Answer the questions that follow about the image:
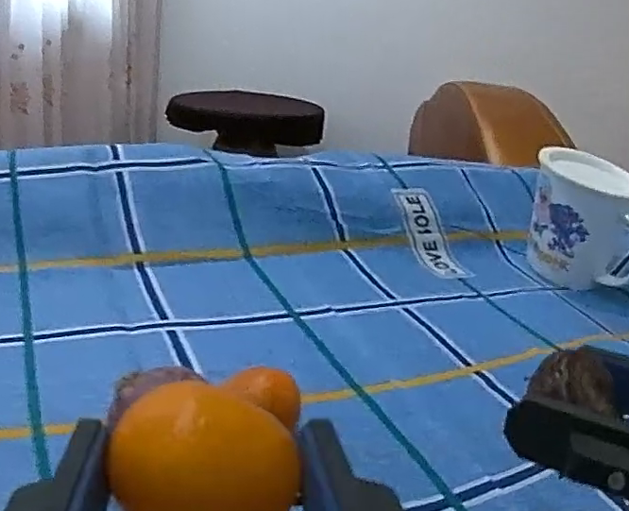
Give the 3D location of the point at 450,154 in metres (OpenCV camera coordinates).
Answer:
(0.404, -0.295, 1.653)

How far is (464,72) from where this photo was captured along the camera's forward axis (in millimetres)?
2432

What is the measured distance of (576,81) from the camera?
93.73 inches

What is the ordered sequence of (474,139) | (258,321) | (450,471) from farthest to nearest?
(474,139)
(258,321)
(450,471)

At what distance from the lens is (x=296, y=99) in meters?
2.378

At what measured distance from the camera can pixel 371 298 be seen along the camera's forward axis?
38.4cm

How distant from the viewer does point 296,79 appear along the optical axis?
8.228 feet

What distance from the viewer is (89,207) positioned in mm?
381

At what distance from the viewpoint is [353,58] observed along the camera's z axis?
8.056 ft

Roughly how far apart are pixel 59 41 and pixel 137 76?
0.609m

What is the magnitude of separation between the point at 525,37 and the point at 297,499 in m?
2.637

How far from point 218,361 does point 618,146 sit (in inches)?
106.56

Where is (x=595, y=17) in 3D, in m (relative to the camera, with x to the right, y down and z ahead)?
(1.325, -1.075, 2.260)

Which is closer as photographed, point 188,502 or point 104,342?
point 188,502

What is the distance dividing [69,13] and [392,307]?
75.03 inches

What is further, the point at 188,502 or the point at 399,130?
the point at 399,130

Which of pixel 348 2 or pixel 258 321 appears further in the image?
pixel 348 2

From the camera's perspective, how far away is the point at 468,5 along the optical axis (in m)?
2.318

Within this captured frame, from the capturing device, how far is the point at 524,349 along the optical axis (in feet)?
1.137

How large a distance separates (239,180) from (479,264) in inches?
8.22

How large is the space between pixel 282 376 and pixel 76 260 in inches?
7.61

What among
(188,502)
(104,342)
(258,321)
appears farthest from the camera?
(258,321)

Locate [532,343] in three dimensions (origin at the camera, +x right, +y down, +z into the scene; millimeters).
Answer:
(144, 54, 356)
